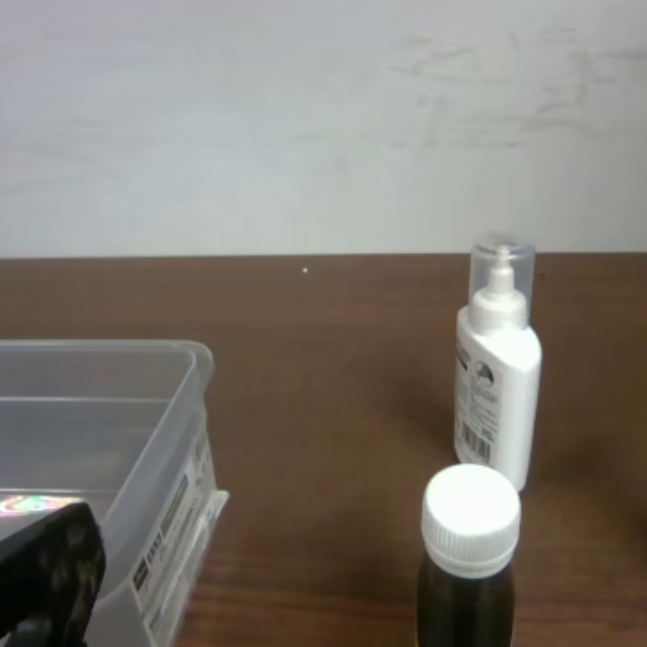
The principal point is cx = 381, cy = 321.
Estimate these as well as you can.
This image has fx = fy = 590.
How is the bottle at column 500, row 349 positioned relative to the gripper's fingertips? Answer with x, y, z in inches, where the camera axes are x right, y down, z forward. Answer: [2.3, -0.8, 7.3]
